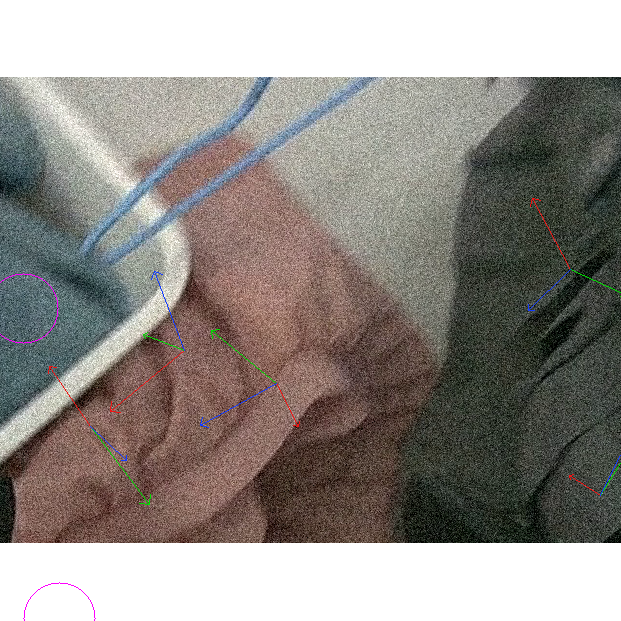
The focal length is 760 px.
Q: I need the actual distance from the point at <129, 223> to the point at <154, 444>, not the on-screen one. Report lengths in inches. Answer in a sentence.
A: The distance from the point at <129, 223> to the point at <154, 444> is 4.8 inches.
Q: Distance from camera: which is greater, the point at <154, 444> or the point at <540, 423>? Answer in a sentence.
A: Between the point at <154, 444> and the point at <540, 423>, the one lying at greater depth is the point at <154, 444>.
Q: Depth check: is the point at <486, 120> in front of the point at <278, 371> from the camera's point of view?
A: no
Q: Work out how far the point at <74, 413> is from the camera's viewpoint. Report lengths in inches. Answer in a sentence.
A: The point at <74, 413> appears at a camera distance of 15.7 inches.
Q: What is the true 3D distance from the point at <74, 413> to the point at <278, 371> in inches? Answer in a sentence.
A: The estimated distance from the point at <278, 371> to the point at <74, 413> is 4.7 inches.
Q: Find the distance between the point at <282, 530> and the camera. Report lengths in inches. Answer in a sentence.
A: In camera coordinates, the point at <282, 530> has a depth of 19.2 inches.
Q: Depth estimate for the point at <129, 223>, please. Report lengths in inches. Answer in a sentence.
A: From the viewpoint of this photo, the point at <129, 223> is 15.9 inches away.
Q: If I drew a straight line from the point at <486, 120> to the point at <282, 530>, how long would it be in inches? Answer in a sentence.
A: The straight-line distance between the point at <486, 120> and the point at <282, 530> is 15.6 inches.
